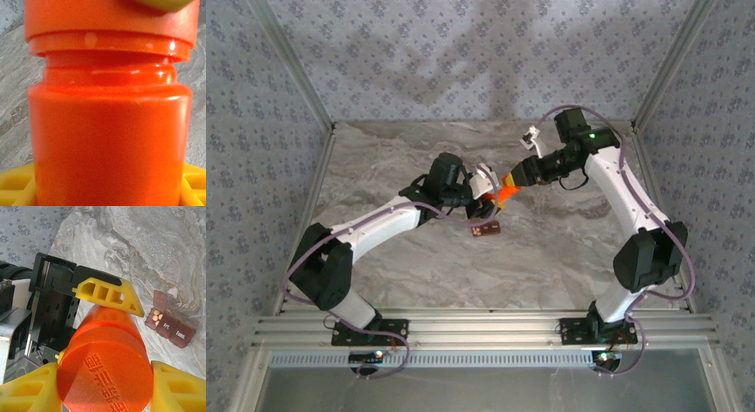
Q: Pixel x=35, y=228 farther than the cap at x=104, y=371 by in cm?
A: Around 57.7 cm.
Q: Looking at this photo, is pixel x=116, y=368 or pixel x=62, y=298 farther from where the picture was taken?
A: Pixel x=62, y=298.
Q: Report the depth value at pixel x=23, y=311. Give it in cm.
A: Around 11.0 cm.
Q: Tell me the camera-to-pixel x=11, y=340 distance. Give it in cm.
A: Around 8.6 cm.
